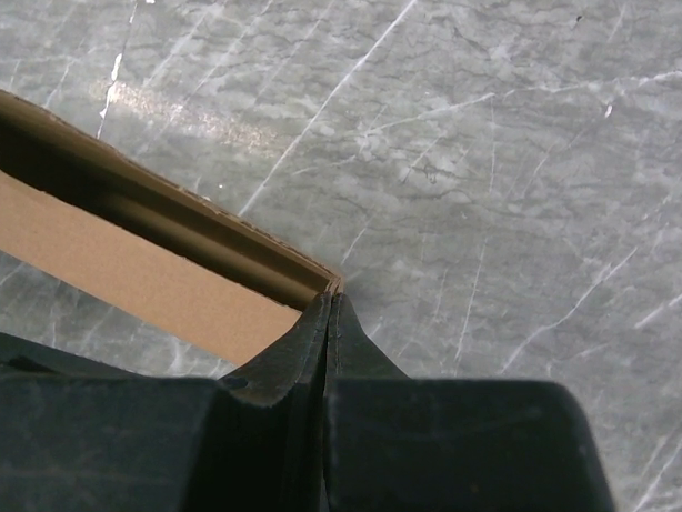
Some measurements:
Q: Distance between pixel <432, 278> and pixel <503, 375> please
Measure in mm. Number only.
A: 88
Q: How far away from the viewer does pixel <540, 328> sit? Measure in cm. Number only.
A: 31.1
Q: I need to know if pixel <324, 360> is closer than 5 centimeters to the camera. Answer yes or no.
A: no
